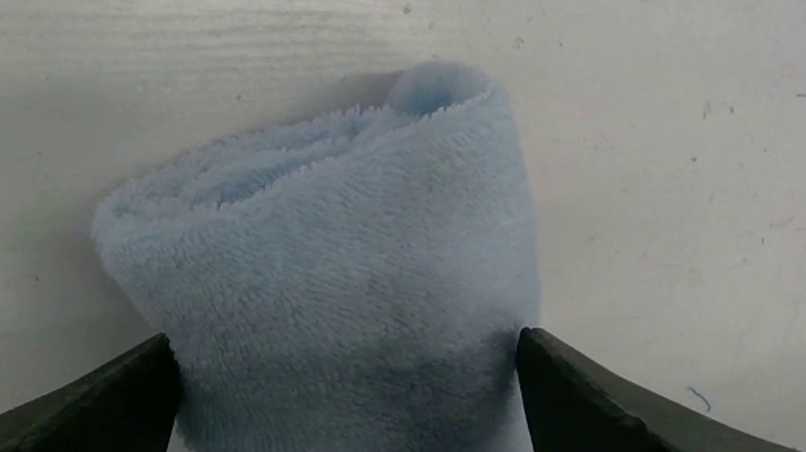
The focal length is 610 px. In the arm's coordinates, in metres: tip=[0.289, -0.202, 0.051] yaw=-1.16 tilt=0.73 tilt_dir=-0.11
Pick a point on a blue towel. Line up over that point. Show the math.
Blue towel: at (332, 267)
Going straight down, the gripper lands at: (351, 338)
Error right in the picture ≈ -0.010 m
Error up in the picture ≈ 0.023 m
Picture right, in the arm's axes = (cos(yaw), sin(yaw)) = (cos(-1.16), sin(-1.16)) = (0.399, -0.917)
Picture up, in the arm's axes = (-sin(yaw), cos(yaw)) = (0.917, 0.399)
Move = error right × picture right + error up × picture up = -0.010 × (0.399, -0.917) + 0.023 × (0.917, 0.399) = (0.017, 0.018) m
New position = tip + move = (0.289, -0.202) + (0.017, 0.018) = (0.306, -0.184) m
Length of the move = √(0.017² + 0.018²) = 0.025 m
Already lined up (within 0.02 m)? 0.025 ≥ 0.02, so no
